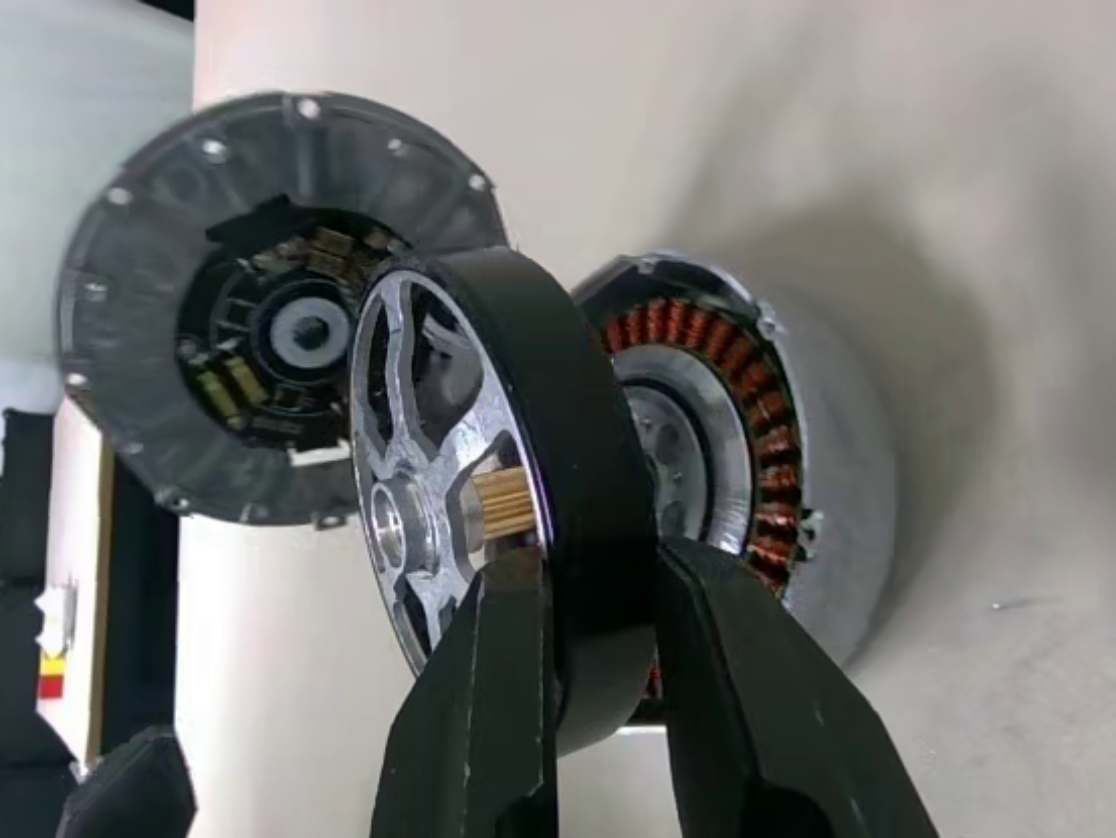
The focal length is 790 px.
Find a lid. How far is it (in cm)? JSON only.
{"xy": [277, 334], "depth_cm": 14.7}
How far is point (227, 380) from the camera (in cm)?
14.7
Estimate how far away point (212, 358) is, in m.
0.144
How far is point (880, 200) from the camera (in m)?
0.151
